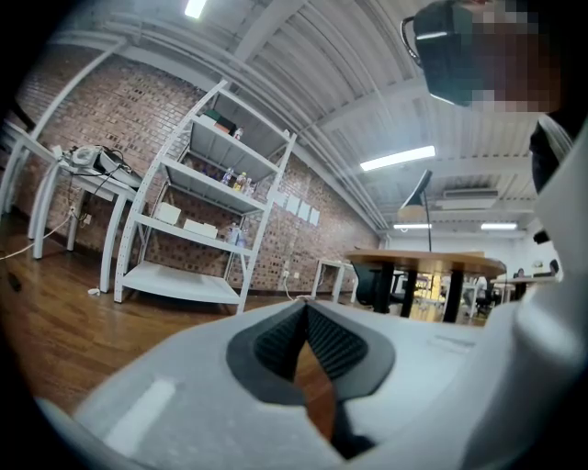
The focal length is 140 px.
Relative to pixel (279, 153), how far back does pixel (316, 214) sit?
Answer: 56 centimetres
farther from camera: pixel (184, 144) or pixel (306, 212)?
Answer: pixel (306, 212)
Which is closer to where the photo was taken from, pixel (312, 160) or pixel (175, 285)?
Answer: pixel (175, 285)
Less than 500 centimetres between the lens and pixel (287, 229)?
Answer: yep
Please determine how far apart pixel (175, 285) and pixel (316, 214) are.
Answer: 218 centimetres
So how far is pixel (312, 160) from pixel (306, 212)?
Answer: 104 centimetres
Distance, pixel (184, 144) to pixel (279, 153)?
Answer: 125 centimetres
